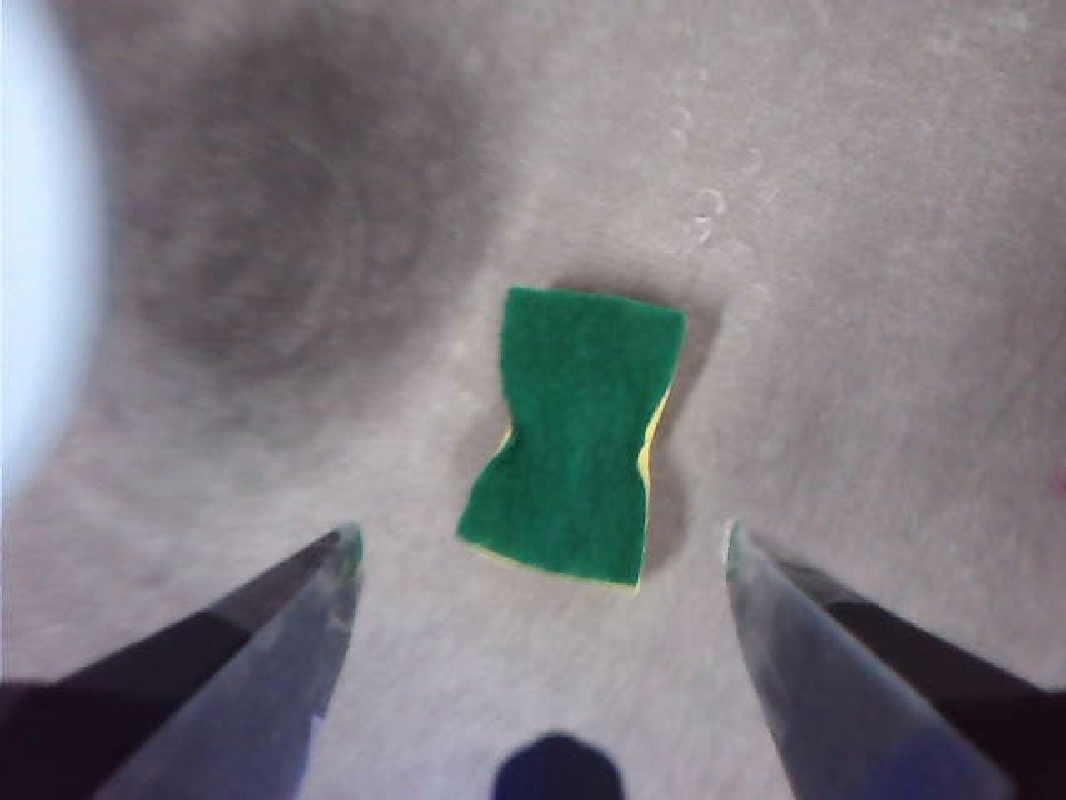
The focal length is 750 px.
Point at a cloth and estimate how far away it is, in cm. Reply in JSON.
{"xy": [575, 434], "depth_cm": 26.1}
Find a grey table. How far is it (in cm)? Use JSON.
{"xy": [866, 250], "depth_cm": 28.7}
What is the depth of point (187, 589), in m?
0.32
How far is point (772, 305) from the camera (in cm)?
29.1
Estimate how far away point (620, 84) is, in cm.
31.8
